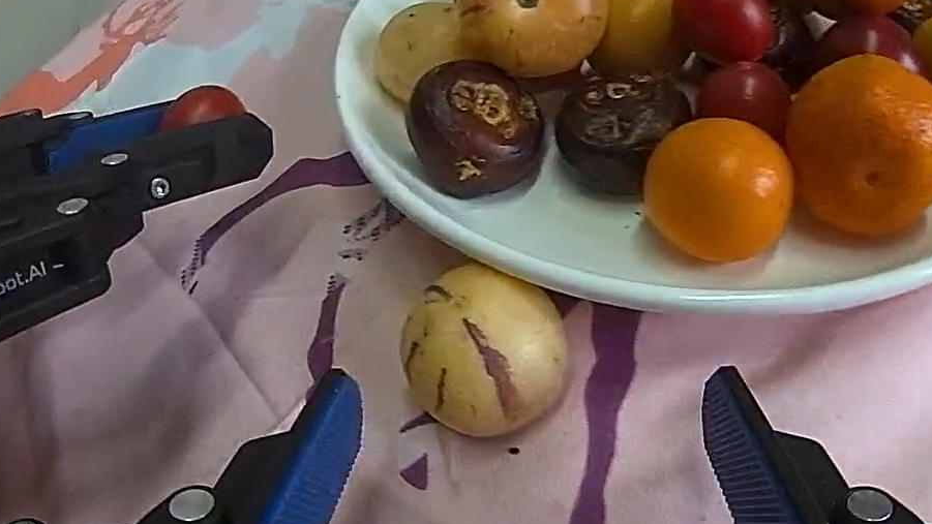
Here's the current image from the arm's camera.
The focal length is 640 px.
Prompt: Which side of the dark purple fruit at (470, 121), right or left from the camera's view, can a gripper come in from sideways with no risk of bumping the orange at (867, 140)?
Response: left

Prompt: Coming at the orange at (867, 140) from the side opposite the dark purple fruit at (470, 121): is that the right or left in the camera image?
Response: right

